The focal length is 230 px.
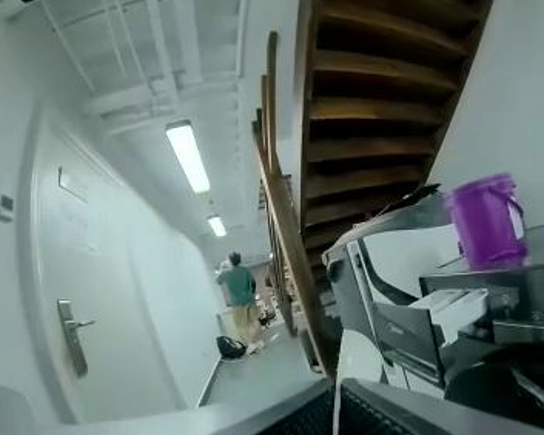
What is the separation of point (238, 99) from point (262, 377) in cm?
279.9

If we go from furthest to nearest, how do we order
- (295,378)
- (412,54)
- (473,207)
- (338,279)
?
1. (295,378)
2. (412,54)
3. (338,279)
4. (473,207)

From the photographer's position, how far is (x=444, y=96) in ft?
4.671

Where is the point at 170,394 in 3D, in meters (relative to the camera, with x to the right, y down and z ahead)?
(-0.839, 1.225, 1.441)

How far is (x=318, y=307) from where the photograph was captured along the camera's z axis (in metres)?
1.699

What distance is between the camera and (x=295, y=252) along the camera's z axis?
181.7 centimetres

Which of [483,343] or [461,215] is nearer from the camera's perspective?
[483,343]

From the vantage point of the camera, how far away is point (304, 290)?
173.5cm

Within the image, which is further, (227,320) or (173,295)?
(227,320)

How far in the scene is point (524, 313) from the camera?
188 millimetres

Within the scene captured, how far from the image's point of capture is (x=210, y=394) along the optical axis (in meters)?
2.126

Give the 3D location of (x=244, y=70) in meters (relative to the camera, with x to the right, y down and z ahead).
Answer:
(-0.235, -1.026, 1.610)

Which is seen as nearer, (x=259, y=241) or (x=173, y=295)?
(x=173, y=295)

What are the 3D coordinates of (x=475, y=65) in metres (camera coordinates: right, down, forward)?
(1.344, -1.223, 1.189)

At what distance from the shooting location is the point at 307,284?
174.8cm

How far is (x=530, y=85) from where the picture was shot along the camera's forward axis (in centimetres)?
85.4

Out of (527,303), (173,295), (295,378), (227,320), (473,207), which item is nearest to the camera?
(527,303)

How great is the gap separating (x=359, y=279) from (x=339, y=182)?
1.031m

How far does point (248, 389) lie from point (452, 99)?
3.232 meters

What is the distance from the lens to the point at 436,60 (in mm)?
1270

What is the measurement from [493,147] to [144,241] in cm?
303.0

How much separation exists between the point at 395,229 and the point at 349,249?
0.833 feet

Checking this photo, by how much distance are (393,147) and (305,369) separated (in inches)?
89.36
